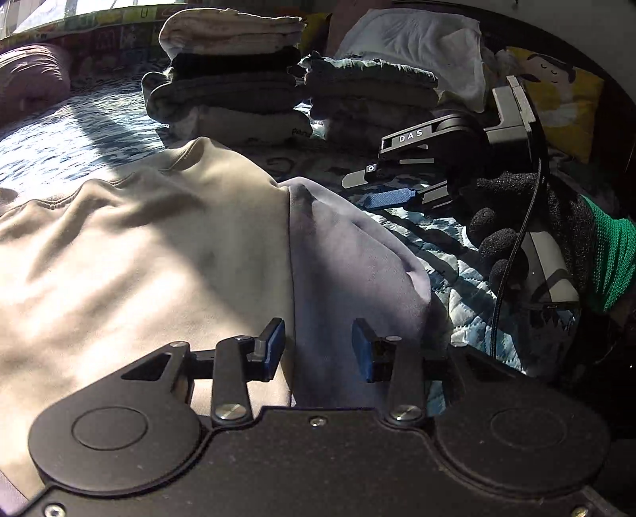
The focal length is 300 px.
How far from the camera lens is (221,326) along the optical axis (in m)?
0.165

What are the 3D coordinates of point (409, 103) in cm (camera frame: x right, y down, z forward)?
(16.0, -27.1, 46.0)

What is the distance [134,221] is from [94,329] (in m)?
0.113

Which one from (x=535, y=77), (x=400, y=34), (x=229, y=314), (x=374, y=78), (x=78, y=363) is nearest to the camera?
(x=78, y=363)

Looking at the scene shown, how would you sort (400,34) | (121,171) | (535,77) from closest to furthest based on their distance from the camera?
1. (121,171)
2. (535,77)
3. (400,34)

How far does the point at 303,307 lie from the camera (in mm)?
188

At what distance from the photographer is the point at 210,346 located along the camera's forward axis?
0.499ft

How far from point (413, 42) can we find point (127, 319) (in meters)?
1.000

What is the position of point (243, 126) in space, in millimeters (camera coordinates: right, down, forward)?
(-106, -183, 380)

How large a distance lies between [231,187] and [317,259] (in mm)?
114

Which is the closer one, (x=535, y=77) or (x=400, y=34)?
(x=535, y=77)

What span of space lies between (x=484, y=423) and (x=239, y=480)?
5.1cm

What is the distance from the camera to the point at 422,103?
0.461 meters

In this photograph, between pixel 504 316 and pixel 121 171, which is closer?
pixel 504 316

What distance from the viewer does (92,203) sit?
0.212 meters

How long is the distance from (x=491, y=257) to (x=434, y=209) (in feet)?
0.303

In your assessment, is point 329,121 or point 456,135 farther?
point 329,121

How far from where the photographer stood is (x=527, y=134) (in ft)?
0.497

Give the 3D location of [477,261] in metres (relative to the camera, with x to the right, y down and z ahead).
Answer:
(0.164, 0.005, 0.276)

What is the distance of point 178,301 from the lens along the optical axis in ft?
0.561

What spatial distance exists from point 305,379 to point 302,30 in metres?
0.508

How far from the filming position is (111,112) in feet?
1.737

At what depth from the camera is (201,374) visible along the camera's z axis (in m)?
0.095
